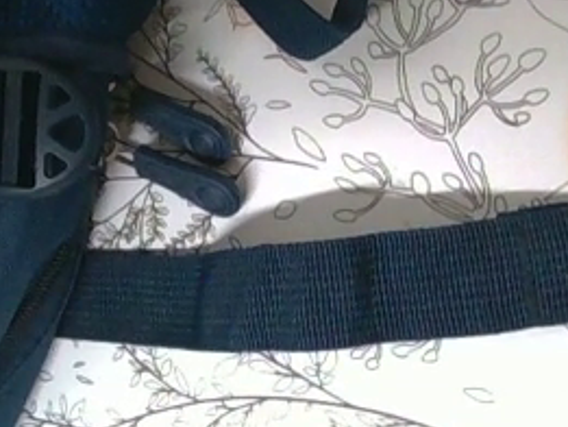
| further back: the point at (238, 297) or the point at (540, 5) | the point at (238, 297) |
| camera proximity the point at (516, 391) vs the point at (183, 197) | the point at (516, 391) |
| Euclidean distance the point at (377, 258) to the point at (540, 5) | 68 millimeters |
